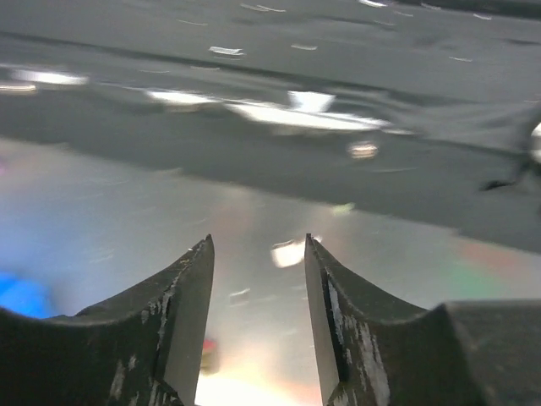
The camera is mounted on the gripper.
For pixel column 210, row 314 and pixel column 146, row 330, whose distance to the camera is larger? Answer in a sentence.
=> Pixel column 210, row 314 is farther.
Work out how far pixel column 42, row 128 is from the camera's viewpoint. No need to be exact. Tell me briefly.
=> Around 9 in.
How far off is pixel column 210, row 314 from pixel column 54, row 13? No need to be exact. Answer in a sentence.
=> I'd say 11 in.
Can you tell me whether pixel column 54, row 13 or pixel column 372, row 319 is closer to the camera? Tell me briefly.
=> Going with pixel column 372, row 319.
So how far away from us is pixel column 308, row 199 in this picture? No need to be exact. Tell me briefly.
=> Looks like 9 in.
How far does pixel column 142, row 90 lie from the point of view of this shot? No need to be exact. Tell me briefly.
=> Estimated at 8 in.
